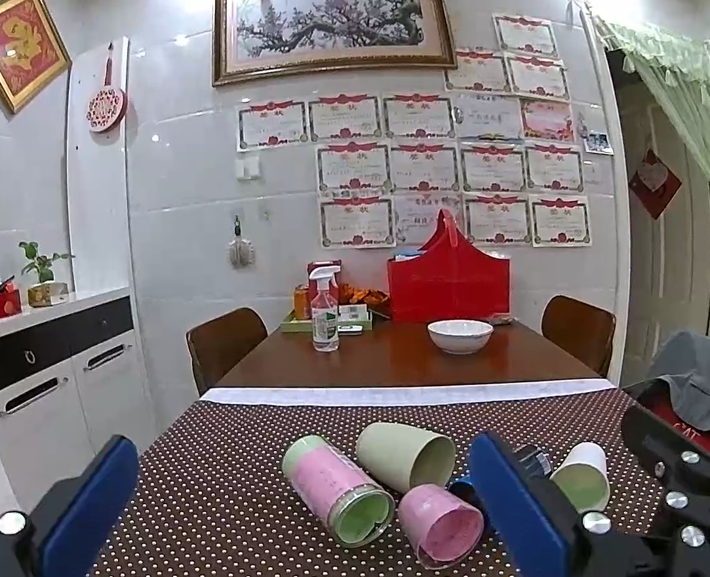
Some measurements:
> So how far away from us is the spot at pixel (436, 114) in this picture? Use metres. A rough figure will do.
1.4
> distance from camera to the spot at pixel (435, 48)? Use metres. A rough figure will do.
1.4
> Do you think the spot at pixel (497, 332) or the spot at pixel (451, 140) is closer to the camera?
spot at pixel (497, 332)
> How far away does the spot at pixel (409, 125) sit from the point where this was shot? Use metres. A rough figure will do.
1.5
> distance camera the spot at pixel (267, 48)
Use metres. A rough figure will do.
1.4
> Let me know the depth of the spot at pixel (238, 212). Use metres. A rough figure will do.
1.5
